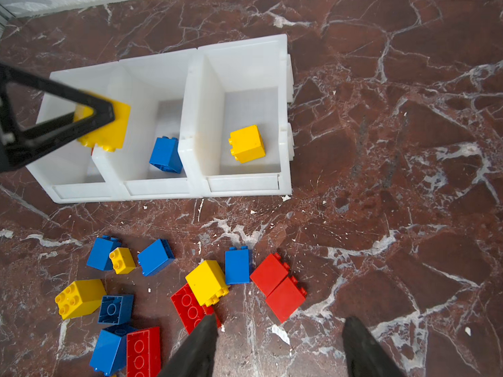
> the yellow lego near (247, 146), width
(in mm) Tell me briefly.
Somewhere near 45 mm.
> Estimate depth: the white bin. (in mm) Tell me briefly.
About 287 mm from the camera.
